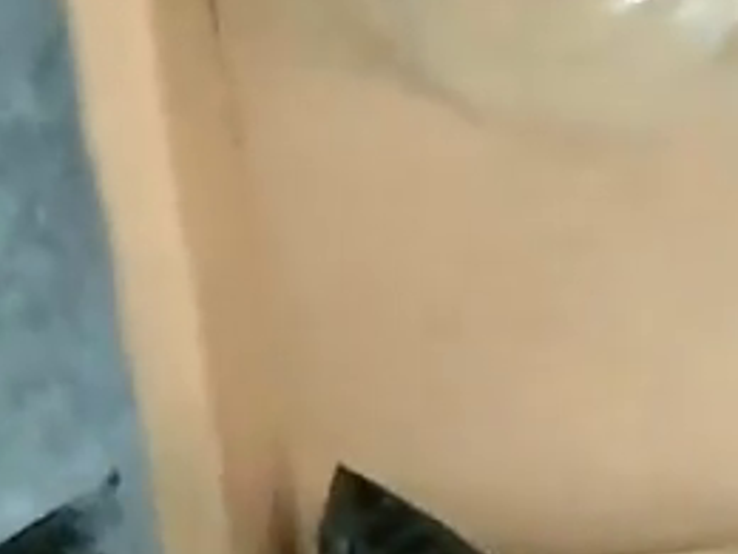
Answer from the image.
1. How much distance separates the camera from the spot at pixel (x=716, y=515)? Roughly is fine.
Roughly 5 in.
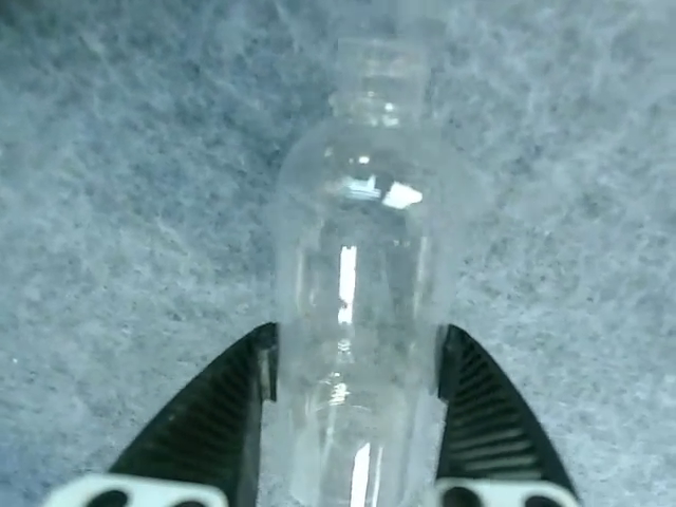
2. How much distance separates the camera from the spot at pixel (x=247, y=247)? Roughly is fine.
Roughly 5 in.
